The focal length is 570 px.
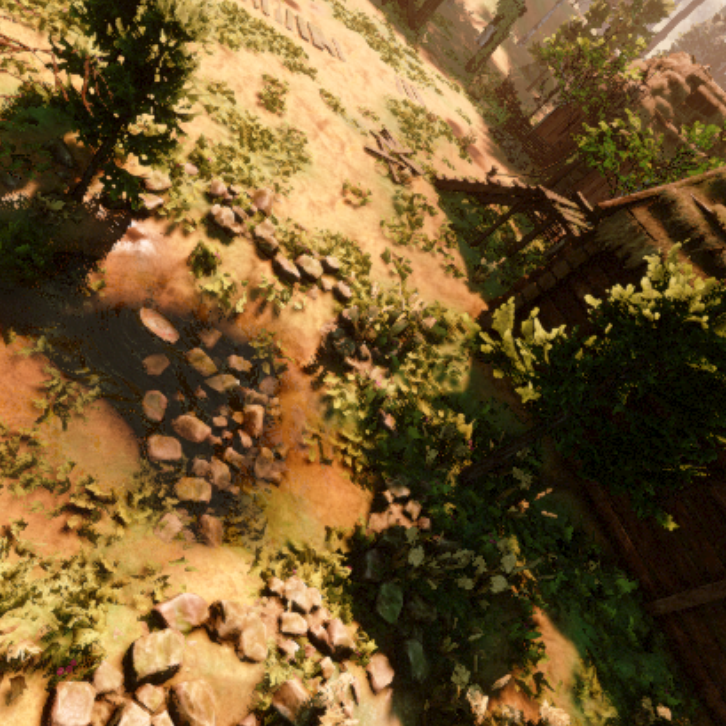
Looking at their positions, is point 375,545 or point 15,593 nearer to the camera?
point 15,593

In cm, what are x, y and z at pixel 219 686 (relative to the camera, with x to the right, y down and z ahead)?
(-157, 338, 622)

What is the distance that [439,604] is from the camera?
8.96 m

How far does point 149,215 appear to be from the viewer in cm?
937

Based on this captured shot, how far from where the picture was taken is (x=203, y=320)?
9.66 metres

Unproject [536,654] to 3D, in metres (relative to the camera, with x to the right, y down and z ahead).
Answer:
(2.37, 4.06, 8.92)

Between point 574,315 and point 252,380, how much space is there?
6.44m

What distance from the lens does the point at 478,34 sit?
36.6m

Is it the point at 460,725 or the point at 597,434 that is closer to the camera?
the point at 460,725

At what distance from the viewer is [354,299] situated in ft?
37.9

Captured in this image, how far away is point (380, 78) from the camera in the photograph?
1847cm

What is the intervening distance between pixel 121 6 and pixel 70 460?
21.4 feet

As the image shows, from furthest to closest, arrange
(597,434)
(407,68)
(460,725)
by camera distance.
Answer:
(407,68)
(597,434)
(460,725)

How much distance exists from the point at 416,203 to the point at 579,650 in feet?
32.4

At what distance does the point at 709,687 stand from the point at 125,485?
9448 millimetres

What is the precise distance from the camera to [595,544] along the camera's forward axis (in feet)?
36.4

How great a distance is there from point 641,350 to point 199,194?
7.64 m

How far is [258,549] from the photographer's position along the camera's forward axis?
785 centimetres

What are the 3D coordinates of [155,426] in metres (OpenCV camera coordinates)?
(-3.11, 0.92, 8.21)

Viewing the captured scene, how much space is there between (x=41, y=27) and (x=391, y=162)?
8.64 metres

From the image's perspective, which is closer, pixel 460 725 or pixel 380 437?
pixel 460 725

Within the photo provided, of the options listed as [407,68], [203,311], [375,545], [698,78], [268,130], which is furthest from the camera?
[698,78]

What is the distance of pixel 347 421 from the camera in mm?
10308
